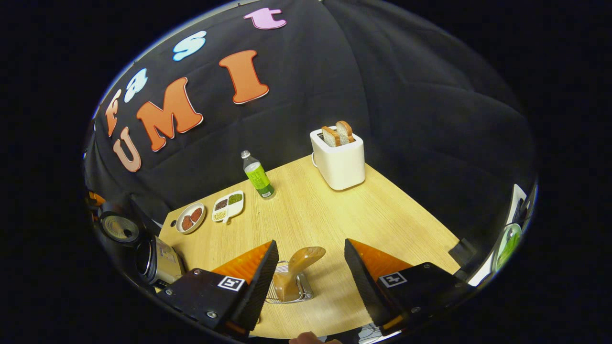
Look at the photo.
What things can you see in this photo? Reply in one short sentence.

I can see a white toaster with bread in it, a bottle with a green label, two small dishes, a wooden table, colourful letters on a black curtain, and the gripper's two jaws.

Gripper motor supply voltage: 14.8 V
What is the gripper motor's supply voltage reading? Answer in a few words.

14.8 V

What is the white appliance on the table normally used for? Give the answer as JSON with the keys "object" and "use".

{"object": "toaster", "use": "toasting slices of bread"}

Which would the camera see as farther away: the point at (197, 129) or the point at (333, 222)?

point at (197, 129)

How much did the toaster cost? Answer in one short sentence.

I can't tell from the photo how much the toaster cost.

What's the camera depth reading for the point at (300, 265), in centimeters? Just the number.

14.1

